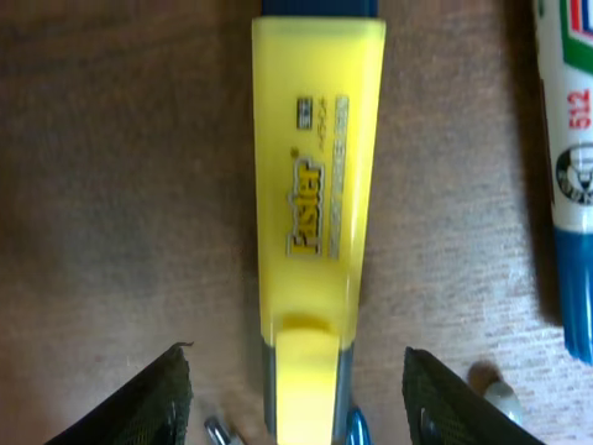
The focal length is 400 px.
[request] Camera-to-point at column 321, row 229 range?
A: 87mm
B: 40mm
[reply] A
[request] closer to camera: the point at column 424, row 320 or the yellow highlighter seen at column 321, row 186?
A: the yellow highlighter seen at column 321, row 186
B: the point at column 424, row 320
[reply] A
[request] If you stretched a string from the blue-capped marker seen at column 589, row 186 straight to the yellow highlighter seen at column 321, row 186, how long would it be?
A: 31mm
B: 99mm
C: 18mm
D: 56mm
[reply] D
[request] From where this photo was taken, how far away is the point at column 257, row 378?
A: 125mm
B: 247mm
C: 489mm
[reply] A
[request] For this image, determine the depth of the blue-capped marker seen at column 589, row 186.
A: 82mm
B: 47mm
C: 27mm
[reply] A
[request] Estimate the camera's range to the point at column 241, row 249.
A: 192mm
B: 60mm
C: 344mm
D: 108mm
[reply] D
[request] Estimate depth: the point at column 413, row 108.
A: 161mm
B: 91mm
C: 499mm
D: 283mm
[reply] B
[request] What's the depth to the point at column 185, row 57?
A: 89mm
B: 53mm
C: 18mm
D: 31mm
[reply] A
